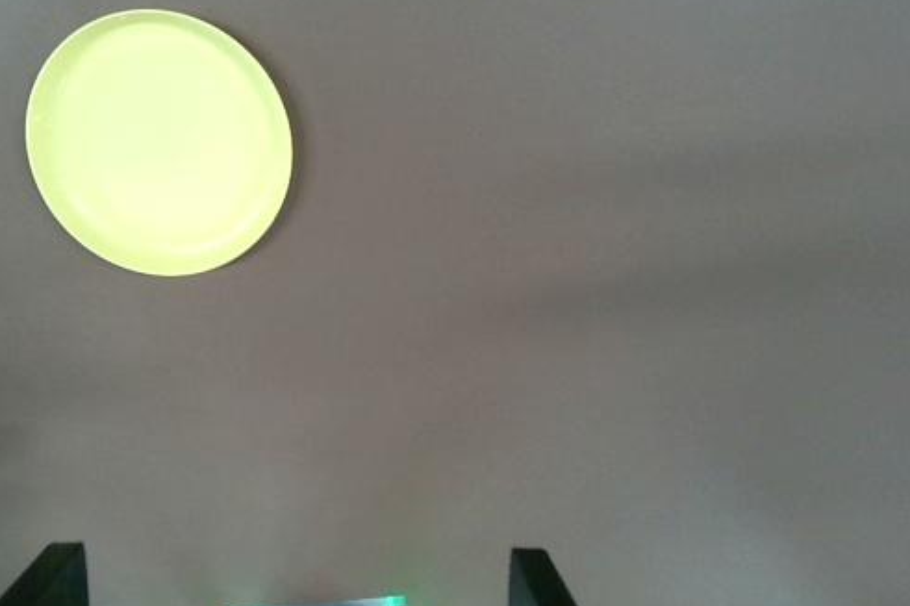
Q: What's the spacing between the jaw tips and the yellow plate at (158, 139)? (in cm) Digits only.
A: 41
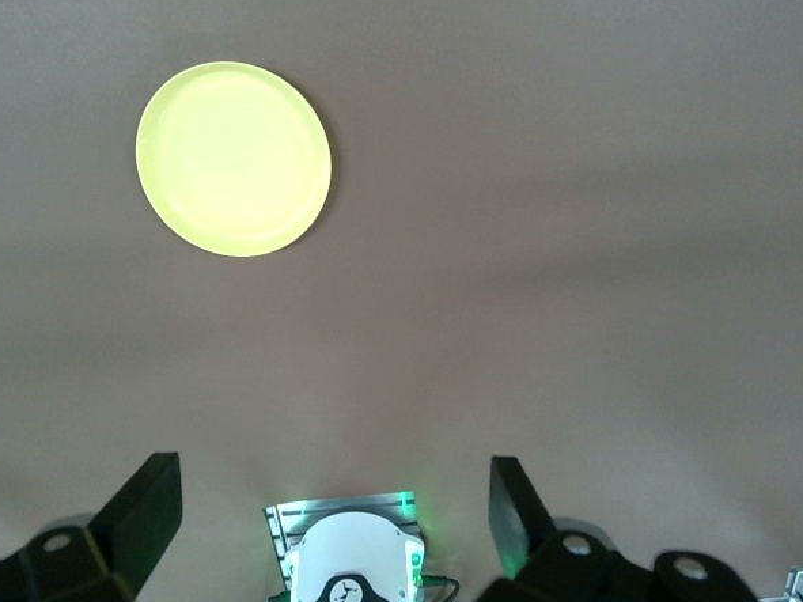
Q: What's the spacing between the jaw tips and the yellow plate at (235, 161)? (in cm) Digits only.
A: 41
